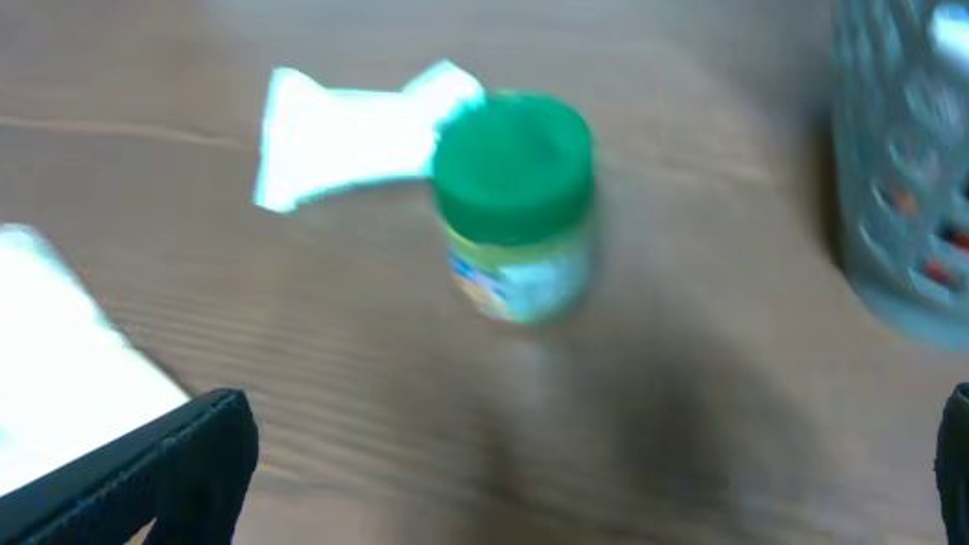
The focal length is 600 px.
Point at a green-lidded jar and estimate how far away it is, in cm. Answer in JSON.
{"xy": [512, 159], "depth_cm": 23.3}
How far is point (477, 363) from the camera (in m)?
0.265
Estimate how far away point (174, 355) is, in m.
0.274
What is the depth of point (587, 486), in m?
0.228
